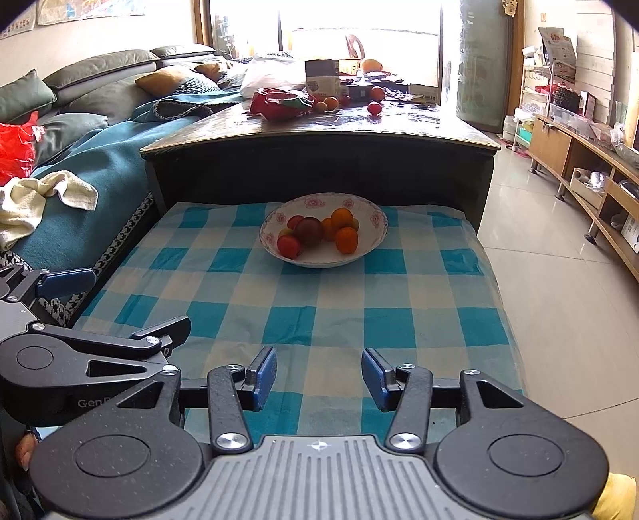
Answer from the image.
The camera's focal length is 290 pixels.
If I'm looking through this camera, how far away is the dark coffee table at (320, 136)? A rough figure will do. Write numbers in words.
Forty-two centimetres.

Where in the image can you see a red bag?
(280, 105)

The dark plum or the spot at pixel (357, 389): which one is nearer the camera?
The spot at pixel (357, 389).

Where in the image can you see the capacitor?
No capacitor visible.

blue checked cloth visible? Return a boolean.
True

